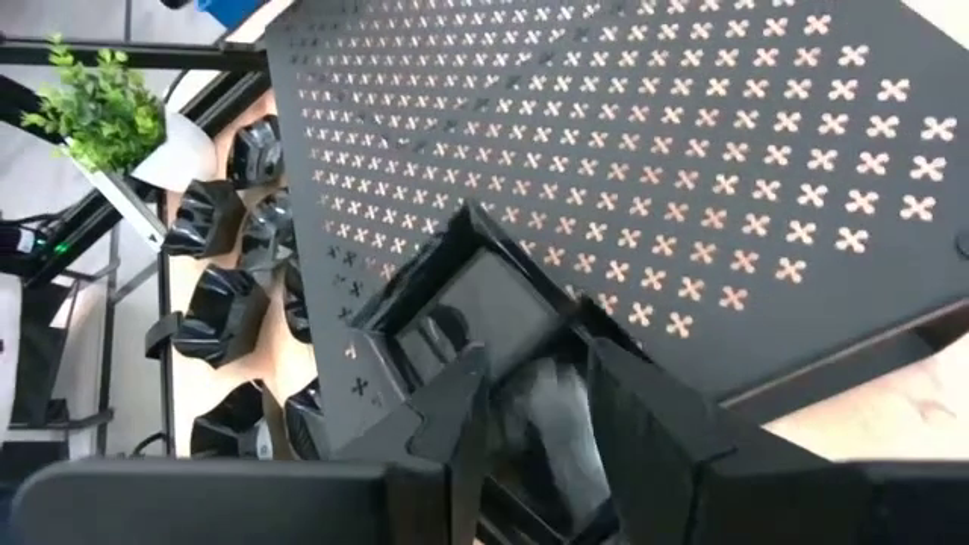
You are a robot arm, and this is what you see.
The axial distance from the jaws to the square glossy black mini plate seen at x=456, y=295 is 62 millimeters.
